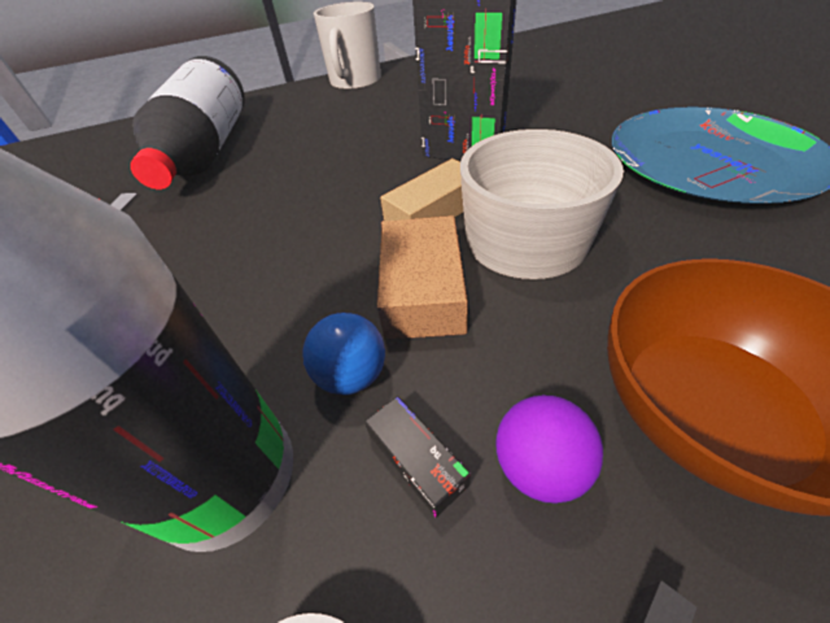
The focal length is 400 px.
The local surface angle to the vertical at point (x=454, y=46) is 0°.
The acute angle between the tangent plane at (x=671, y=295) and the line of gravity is 22°.
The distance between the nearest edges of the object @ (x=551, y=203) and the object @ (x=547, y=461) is 0.10 m.
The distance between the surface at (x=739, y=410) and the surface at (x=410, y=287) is 0.17 m.
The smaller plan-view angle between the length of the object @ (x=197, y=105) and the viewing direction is 1°.
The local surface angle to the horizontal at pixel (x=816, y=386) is 49°.
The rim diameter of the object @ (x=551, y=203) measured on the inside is 0.09 m.
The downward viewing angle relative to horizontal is 48°.
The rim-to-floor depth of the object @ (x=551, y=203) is 0.06 m.
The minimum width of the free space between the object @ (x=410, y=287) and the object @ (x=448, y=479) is 0.05 m.
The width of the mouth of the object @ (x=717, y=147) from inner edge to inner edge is 0.16 m.
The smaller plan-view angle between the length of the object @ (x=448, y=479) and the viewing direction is 35°.
